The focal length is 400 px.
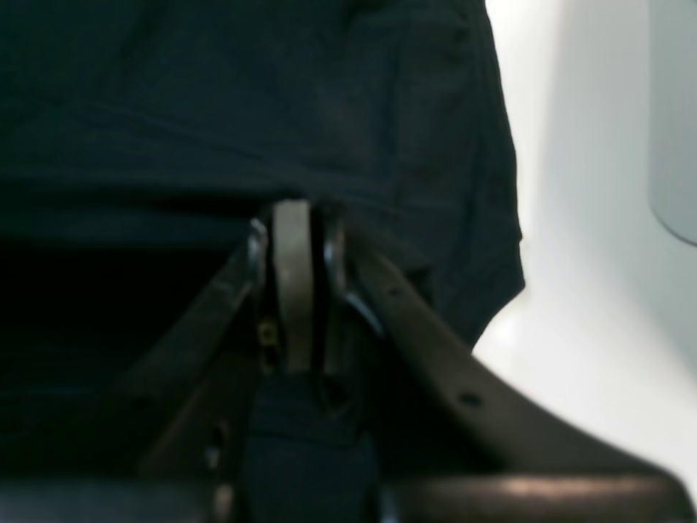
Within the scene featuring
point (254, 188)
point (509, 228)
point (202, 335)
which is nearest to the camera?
point (202, 335)

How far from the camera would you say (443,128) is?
0.218m

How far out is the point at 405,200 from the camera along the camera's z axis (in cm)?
20.4

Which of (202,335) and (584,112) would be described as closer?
(202,335)

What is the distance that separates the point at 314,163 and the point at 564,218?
152mm

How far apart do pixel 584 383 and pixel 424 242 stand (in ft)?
0.375

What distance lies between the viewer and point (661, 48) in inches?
11.40

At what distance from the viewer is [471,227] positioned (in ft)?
0.746

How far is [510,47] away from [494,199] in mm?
113

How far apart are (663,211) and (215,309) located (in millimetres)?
282

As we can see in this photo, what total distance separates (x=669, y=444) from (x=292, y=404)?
0.200 m

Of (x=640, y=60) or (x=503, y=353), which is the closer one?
(x=503, y=353)

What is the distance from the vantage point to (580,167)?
0.837ft

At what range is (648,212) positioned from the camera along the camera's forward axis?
0.836 feet

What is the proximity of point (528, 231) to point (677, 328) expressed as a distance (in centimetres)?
9.7

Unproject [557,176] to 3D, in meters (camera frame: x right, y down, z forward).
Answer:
(0.124, -0.051, 0.251)

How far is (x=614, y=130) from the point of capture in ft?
0.872

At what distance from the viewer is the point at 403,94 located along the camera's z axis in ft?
0.695

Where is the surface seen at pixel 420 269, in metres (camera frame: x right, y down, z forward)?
(0.034, 0.004, 0.198)

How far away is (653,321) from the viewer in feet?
0.779

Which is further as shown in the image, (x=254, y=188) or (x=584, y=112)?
(x=584, y=112)

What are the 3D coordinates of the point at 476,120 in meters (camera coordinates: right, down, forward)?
(0.070, -0.079, 0.229)

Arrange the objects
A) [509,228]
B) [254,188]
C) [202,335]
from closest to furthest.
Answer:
[202,335] → [254,188] → [509,228]
